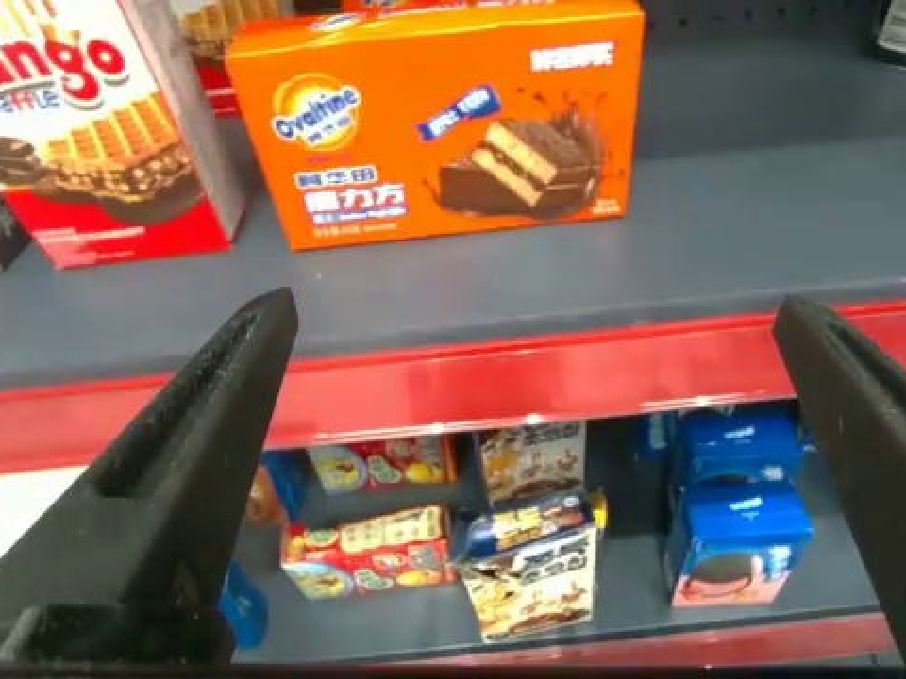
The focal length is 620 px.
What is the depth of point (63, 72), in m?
0.256
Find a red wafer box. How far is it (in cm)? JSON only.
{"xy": [57, 78], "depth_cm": 25.7}
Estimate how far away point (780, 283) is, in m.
0.280
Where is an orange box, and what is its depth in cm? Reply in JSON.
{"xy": [438, 115], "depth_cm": 27.2}
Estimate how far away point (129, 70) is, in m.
0.257
